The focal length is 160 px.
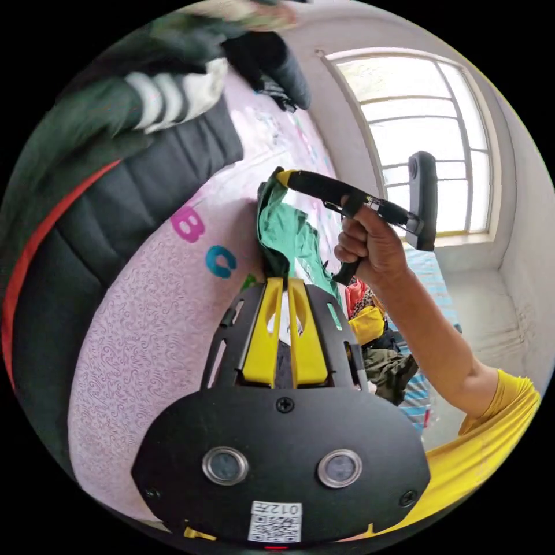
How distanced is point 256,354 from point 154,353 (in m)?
0.12

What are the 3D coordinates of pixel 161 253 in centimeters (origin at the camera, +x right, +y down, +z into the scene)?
(-12.0, -2.9, 13.4)

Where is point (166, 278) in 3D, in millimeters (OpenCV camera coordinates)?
(-114, -4, 137)

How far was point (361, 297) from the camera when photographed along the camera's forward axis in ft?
3.33

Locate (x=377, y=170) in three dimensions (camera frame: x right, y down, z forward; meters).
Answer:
(1.018, -1.180, 1.274)

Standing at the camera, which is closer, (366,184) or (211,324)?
(211,324)

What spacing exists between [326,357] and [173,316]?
0.476 ft

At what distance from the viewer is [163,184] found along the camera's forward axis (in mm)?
108

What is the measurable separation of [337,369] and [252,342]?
4.2 cm

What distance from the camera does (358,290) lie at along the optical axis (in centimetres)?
101.0

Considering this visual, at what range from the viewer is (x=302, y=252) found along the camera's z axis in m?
0.39

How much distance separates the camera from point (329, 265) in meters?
0.65

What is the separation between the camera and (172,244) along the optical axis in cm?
14.5

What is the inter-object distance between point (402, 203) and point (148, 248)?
2397 millimetres

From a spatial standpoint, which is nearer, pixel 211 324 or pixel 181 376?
pixel 181 376

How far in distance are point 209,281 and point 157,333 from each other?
8.3 cm

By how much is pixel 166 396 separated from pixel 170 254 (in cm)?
14.3

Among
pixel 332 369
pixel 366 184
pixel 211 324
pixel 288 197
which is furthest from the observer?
pixel 366 184

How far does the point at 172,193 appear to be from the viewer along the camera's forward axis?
120 millimetres

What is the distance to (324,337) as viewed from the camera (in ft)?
0.25

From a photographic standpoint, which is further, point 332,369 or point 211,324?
point 211,324

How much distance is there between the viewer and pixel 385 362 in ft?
2.96

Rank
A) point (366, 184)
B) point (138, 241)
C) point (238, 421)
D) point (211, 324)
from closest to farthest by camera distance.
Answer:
point (238, 421) → point (138, 241) → point (211, 324) → point (366, 184)
